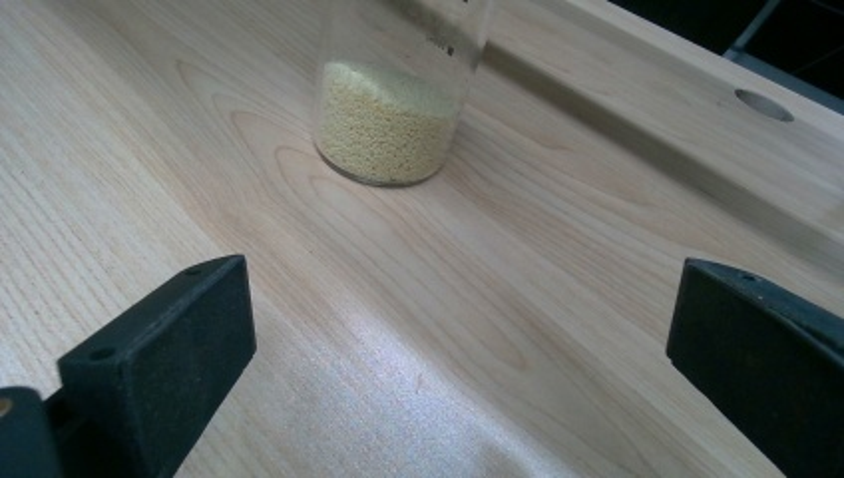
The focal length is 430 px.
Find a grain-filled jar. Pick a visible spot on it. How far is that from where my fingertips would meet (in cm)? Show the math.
Where the fingertips would meet: at (455, 272), depth: about 11.2 cm
Grain-filled jar: at (403, 44), depth: about 13.4 cm
Forward = object depth - fingertip depth = 13.4 - 11.2 = 2.2 cm
Right of the fingertips: about -1.4 cm
Down from the fingertips: about -6.9 cm
Total distance = sqrt(forward^2 + right^2 + down^2) = sqrt(2.2^2 + (-1.4)^2 + (-6.9)^2) = 7.4 cm
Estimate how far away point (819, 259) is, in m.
0.213
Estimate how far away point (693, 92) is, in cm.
33.6
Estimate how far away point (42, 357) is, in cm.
10.3
